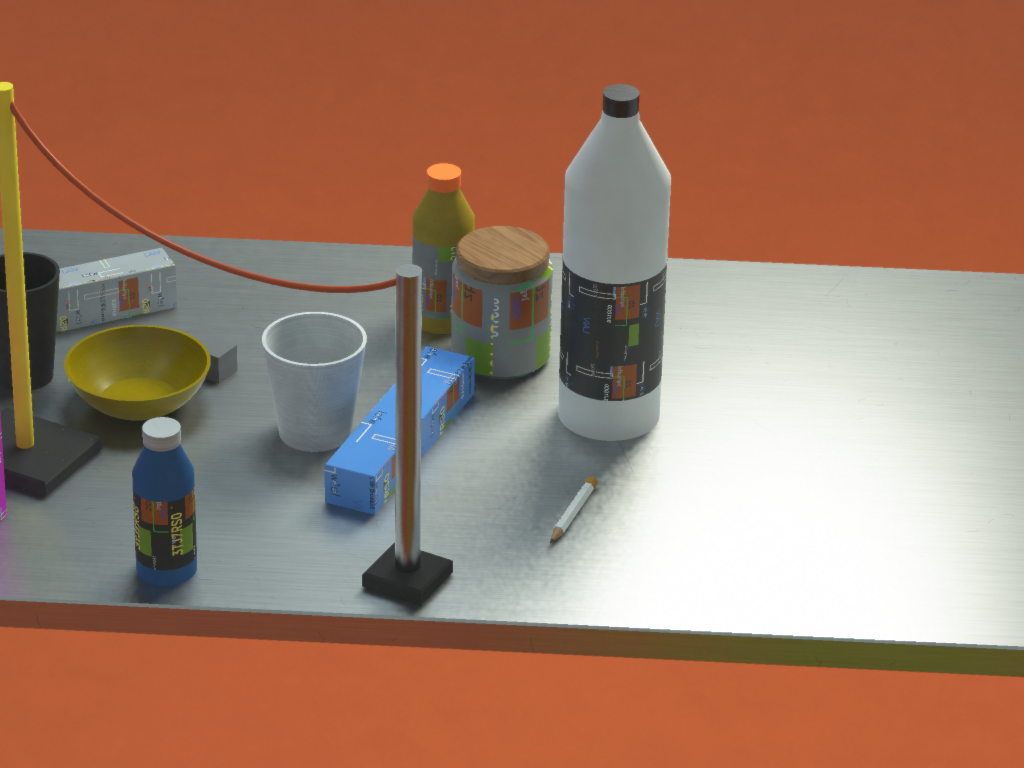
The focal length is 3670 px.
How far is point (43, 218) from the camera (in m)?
5.198
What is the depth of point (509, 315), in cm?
317.7
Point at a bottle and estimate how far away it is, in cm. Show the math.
Pixel: (614, 277)
Edge pixels: (562, 260), (666, 264)
Apparent size = √((666 − 562)² + (264 − 260)²) = 104 px
Actual size ≈ 8.7 cm
Depth = focal length × actual size ÷ apparent size = 3670 × 8.7 ÷ 104 = 307.0 cm
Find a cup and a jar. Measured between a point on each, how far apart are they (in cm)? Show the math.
Cup: pixel (314, 377), depth ≈ 305.9 cm
Jar: pixel (502, 301), depth ≈ 316.9 cm
Offset in the image plane ≈ 17.0 cm
Depth offset = 316.9 − 305.9 = 11.0 cm
Total distance = √(offset in the image plane² + depth offset²) = √(17.0² + 11.0²) = 20.2 cm
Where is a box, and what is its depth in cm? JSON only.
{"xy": [373, 439], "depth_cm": 305.9}
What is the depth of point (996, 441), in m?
3.146
